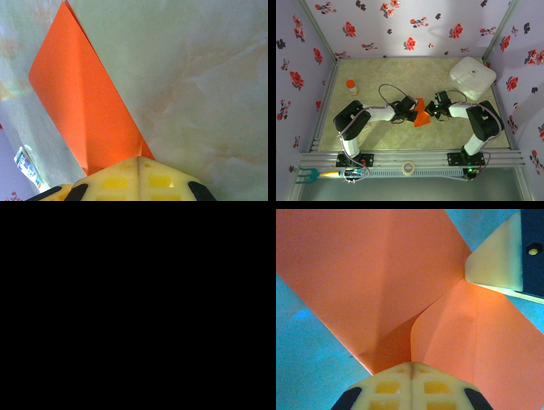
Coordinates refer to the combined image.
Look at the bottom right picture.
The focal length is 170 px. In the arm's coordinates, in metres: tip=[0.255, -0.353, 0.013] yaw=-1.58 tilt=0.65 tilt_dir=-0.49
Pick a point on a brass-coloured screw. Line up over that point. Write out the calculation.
Brass-coloured screw: pixel (533, 251)
Spot straight below the gripper: (411, 360)
Error right in the picture ≈ 0.040 m
Error up in the picture ≈ 0.054 m
Picture right, in the arm's axes = (cos(yaw), sin(yaw)) = (cos(-1.58), sin(-1.58)) = (-0.009, -1.000)
Picture up, in the arm's axes = (-sin(yaw), cos(yaw)) = (1.000, -0.009)
Move = error right * picture right + error up * picture up = 0.040 * (-0.009, -1.000) + 0.054 * (1.000, -0.009) = (0.054, -0.040) m
Goal = tip + move = (0.255, -0.353) + (0.054, -0.040) = (0.309, -0.393) m
Distance to move = sqrt(0.054^2 + (-0.040)^2) = 0.067 m
Lined up already (within 0.02 m)? 0.067 >= 0.02, so no
